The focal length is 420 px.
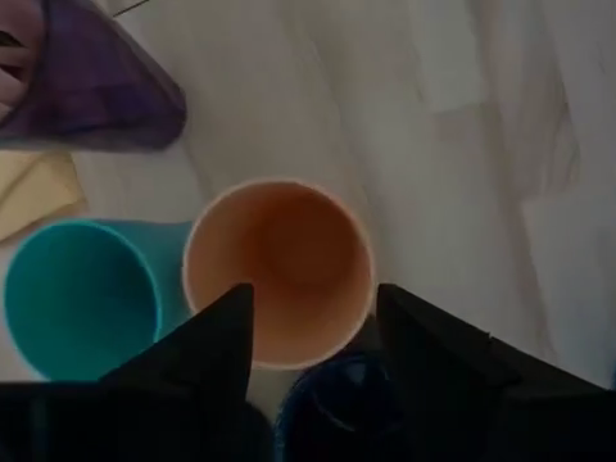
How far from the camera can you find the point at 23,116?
0.144 meters

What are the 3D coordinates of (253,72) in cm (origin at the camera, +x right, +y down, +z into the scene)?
(-3.8, -11.0, 28.7)

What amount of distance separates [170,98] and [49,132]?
0.349 feet

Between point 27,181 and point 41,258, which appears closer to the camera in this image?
point 41,258

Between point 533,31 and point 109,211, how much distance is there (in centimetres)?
33.6

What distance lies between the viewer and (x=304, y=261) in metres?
0.281

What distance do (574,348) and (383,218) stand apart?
0.174 metres

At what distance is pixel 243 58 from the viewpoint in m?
0.287

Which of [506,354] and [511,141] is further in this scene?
[511,141]

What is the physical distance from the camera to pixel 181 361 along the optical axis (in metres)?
0.064

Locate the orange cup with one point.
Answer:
(279, 268)

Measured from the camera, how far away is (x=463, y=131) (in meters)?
0.316

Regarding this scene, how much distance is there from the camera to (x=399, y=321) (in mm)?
90

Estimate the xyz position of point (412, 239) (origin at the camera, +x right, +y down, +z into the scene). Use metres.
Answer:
(0.080, 0.007, 0.324)

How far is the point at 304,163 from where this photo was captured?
11.35 inches

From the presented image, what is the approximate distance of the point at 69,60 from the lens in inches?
5.89

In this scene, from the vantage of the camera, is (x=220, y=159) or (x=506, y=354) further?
(x=220, y=159)

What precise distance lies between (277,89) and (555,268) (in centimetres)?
24.3
